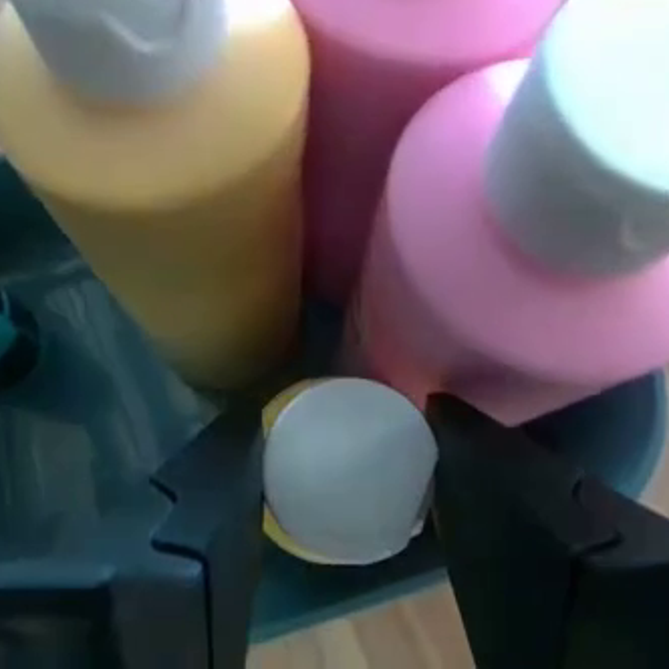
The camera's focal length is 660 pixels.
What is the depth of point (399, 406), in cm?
9.6
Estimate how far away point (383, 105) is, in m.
0.11
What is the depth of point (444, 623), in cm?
19.9
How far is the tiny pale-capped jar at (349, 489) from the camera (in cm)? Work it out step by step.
Real size ≈ 2.7 cm
Opposite edges: (349, 377), (349, 565)
Size in pixels = 565 - 377 = 188 px
Distance from the camera = focal length × real size / size in pixels = 660 × 2.7 / 188 = 9.5 cm
